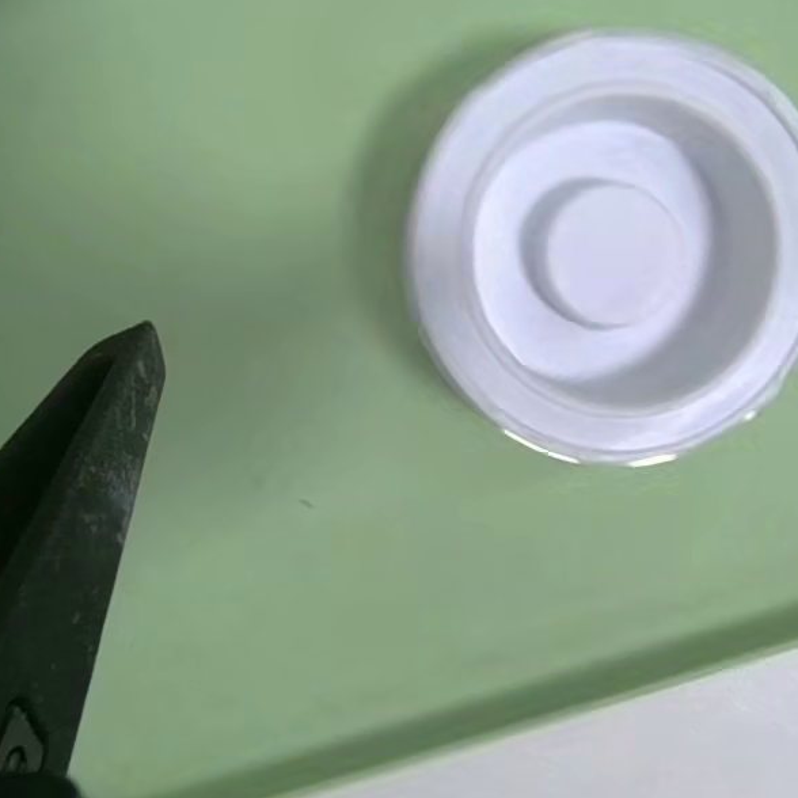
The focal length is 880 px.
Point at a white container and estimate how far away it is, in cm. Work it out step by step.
Pixel: (619, 242)
Edge pixels: (607, 463), (636, 33)
Size in the image = sqrt((636 - 607)^2 + (463 - 33)^2) = 431 px
Actual size: about 10.5 cm
Depth = focal length * actual size / size in the image = 880 * 10.5 / 431 = 21.4 cm
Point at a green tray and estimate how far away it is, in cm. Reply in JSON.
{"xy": [120, 86], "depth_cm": 23.4}
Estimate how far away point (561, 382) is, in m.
0.23
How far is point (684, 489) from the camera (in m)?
0.25
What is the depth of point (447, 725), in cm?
25.2
